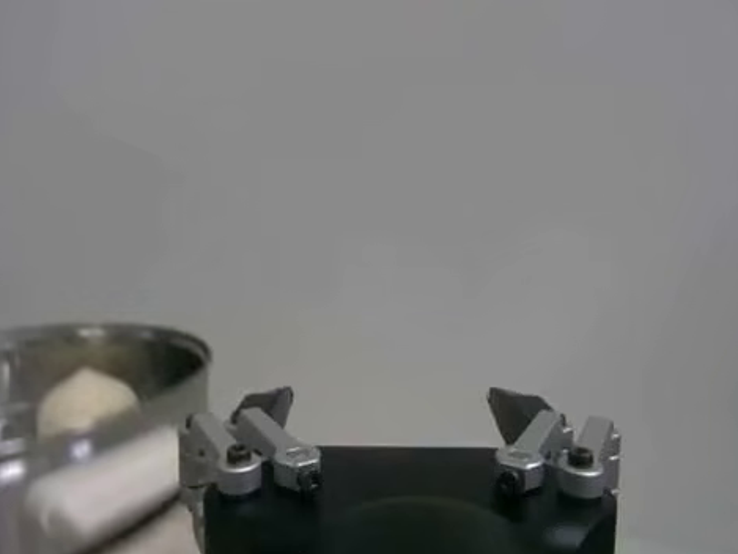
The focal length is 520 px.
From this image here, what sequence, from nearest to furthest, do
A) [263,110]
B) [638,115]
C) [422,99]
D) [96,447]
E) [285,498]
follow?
1. [285,498]
2. [96,447]
3. [638,115]
4. [422,99]
5. [263,110]

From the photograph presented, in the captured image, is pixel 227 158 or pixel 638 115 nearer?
pixel 638 115

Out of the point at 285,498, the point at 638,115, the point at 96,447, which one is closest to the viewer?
the point at 285,498

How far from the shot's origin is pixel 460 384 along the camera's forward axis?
57.0cm

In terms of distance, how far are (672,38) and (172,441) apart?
1.705 ft

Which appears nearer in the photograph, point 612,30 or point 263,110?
point 612,30

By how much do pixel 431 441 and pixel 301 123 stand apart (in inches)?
15.66

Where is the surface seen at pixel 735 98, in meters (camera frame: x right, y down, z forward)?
(0.317, -0.154, 0.449)

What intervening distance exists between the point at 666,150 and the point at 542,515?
0.440 meters

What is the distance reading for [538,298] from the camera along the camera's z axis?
0.530 meters

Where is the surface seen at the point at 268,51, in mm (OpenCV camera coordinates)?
(-121, -270, 623)

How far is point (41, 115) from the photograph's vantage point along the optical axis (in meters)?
0.770

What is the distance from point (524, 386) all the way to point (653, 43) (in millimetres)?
347

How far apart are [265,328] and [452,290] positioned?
247mm

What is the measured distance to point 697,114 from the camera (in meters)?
0.460

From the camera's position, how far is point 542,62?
19.99 inches

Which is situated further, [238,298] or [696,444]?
[238,298]

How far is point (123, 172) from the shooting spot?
0.723 meters

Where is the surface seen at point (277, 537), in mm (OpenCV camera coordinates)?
(-22, 63, 126)

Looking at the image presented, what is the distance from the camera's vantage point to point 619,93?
0.483 m

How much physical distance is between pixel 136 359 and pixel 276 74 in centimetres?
36.5

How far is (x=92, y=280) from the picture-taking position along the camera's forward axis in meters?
0.768

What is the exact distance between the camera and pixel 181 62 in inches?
26.38
